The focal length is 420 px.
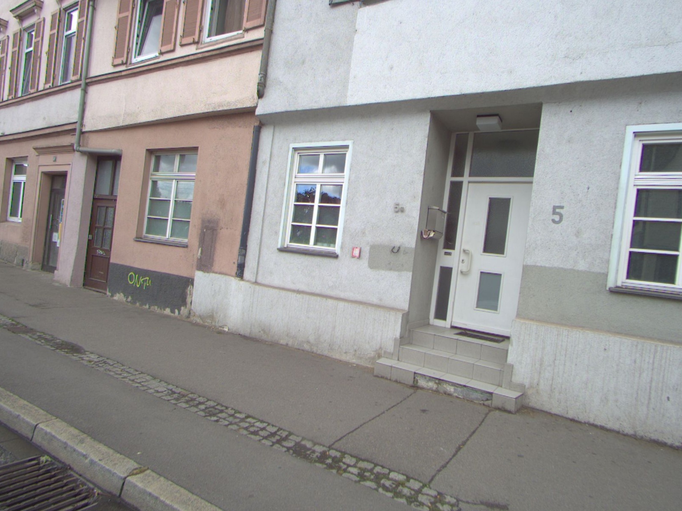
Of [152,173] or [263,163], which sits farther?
[152,173]

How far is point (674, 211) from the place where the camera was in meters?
4.28

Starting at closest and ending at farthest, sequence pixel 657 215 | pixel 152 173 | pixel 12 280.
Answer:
pixel 657 215, pixel 152 173, pixel 12 280

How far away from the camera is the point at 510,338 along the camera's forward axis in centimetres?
578

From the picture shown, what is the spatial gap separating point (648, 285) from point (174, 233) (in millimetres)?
7712

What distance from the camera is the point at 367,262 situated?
6.03 m

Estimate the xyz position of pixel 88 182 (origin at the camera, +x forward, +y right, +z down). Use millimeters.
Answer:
(9876, -5903, -1640)

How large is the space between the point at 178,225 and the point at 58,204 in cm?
557

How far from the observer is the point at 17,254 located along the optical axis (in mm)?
11621

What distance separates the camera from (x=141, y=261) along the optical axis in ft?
28.1

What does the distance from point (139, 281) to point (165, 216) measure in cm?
138

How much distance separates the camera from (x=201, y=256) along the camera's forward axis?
25.2 feet

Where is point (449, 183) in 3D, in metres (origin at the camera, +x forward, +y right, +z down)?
(6.36, 1.63, -1.04)

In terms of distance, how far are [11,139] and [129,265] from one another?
22.8ft

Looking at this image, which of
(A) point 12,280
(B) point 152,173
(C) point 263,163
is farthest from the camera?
(A) point 12,280

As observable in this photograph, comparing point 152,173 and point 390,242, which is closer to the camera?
point 390,242

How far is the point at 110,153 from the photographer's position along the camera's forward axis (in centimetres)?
915

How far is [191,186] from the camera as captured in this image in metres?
8.24

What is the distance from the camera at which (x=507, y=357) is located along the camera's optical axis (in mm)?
5006

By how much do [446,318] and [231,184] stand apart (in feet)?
14.1

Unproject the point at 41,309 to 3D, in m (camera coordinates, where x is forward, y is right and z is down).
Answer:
(7.26, -5.16, 0.90)

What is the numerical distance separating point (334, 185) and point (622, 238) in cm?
382

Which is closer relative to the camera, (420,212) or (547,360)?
(547,360)
